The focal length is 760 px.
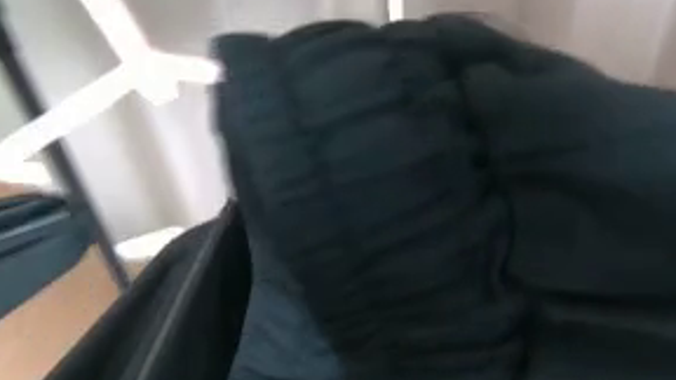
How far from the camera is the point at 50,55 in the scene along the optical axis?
111.6 cm

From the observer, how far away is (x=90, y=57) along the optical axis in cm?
109.5

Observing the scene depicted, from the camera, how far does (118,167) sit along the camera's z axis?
51.19 inches

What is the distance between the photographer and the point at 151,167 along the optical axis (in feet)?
4.135

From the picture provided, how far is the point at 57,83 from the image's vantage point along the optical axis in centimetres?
117.7
